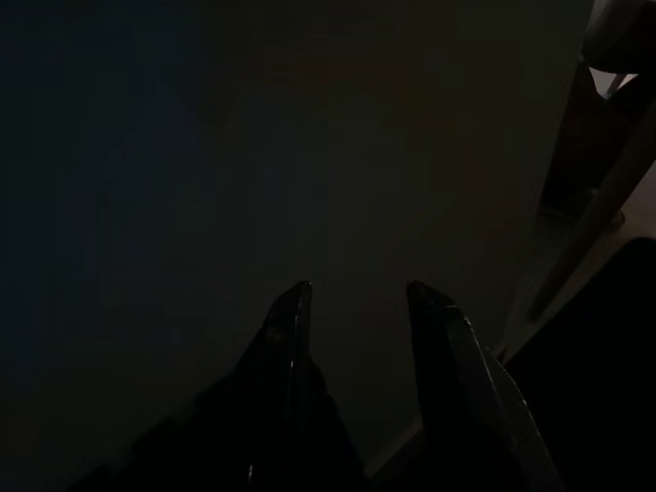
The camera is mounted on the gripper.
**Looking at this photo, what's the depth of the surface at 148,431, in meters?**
0.322

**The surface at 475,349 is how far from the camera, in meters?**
0.078

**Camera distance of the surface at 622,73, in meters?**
0.968

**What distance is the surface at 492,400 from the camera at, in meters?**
0.067

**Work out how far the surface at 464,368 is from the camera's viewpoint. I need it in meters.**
0.072

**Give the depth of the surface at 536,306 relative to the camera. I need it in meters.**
1.006

